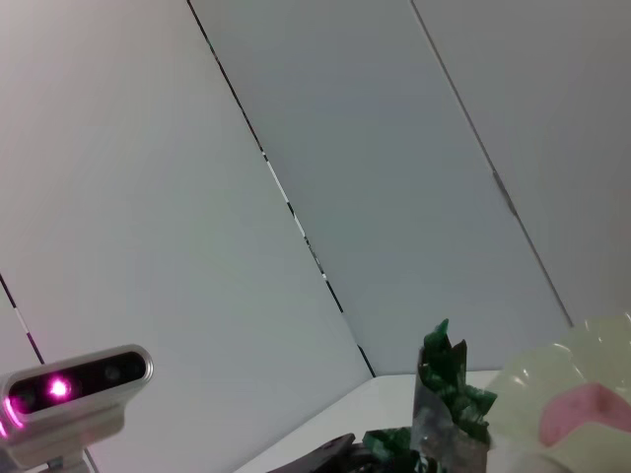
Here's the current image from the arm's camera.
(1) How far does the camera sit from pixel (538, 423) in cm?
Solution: 45.9
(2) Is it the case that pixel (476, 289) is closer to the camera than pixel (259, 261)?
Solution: Yes
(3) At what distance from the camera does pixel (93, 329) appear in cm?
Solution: 78.1
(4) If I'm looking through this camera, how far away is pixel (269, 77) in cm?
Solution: 84.8
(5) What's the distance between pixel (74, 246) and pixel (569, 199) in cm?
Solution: 60.5
